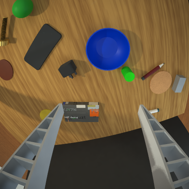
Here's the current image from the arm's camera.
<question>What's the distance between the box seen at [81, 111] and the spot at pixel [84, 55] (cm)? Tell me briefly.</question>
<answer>Straight line: 21.3 cm.</answer>
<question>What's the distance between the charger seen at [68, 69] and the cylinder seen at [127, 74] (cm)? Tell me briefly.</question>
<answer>Straight line: 17.5 cm.</answer>
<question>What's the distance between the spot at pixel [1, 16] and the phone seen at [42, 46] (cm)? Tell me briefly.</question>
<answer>Straight line: 21.4 cm.</answer>
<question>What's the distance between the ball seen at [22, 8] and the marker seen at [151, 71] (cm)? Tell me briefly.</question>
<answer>Straight line: 44.7 cm.</answer>
